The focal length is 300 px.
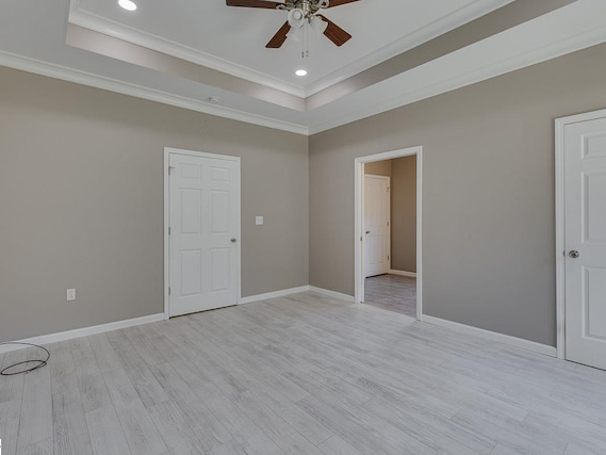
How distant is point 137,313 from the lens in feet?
11.7

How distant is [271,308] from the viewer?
4.33m

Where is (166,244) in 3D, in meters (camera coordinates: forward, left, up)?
(3.79, 1.73, -0.22)

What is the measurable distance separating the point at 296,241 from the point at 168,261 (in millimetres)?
2143

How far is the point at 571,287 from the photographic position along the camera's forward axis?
2.77 meters

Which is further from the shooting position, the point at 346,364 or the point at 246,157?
the point at 246,157

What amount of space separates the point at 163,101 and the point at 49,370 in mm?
3080

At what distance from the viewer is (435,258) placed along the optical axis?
367 centimetres

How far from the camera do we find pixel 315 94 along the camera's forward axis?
427 centimetres

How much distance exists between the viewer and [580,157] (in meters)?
2.70

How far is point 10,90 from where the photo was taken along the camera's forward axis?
2828 millimetres

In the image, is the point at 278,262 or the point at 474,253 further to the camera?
the point at 278,262

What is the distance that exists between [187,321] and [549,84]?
14.9 feet

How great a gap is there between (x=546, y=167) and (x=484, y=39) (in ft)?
4.22

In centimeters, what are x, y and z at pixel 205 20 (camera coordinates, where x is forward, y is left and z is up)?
(274, 90, 188)

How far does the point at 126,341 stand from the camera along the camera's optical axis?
10.1ft

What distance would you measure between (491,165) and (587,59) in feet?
3.49

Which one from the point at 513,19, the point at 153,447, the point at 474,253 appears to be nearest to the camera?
the point at 153,447

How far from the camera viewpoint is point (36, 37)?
8.37 ft

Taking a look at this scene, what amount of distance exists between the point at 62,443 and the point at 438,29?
420 cm

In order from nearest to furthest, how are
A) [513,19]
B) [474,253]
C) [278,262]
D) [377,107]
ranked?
[513,19]
[474,253]
[377,107]
[278,262]

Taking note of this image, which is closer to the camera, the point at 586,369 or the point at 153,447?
the point at 153,447

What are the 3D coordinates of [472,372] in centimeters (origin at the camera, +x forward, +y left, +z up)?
(256, -139, -120)
